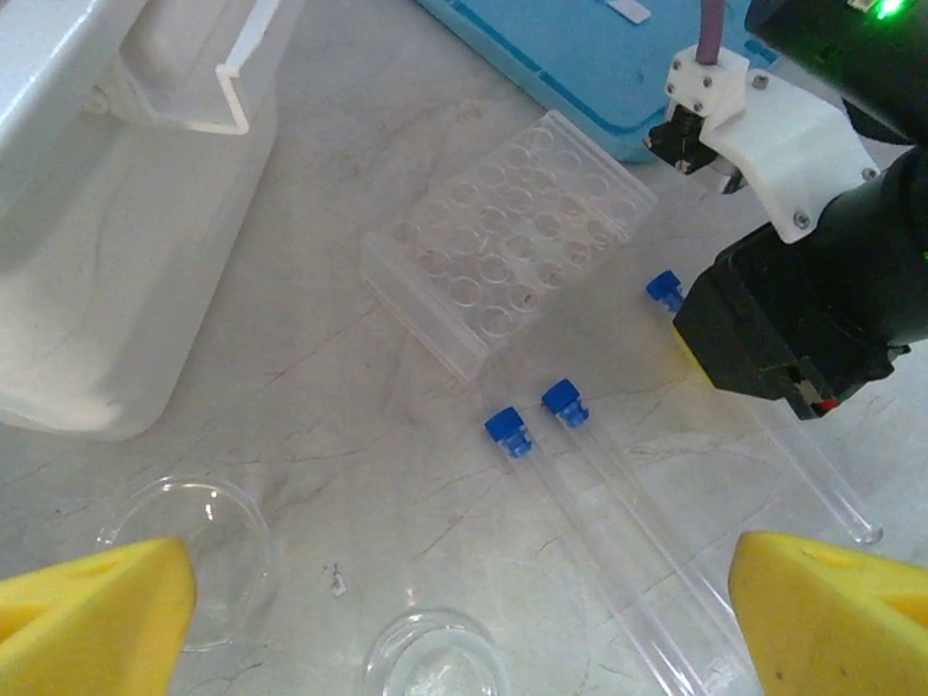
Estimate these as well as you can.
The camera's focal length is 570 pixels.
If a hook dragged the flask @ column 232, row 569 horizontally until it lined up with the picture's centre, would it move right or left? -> right
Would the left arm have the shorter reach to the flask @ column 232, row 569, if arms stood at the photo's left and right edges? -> yes
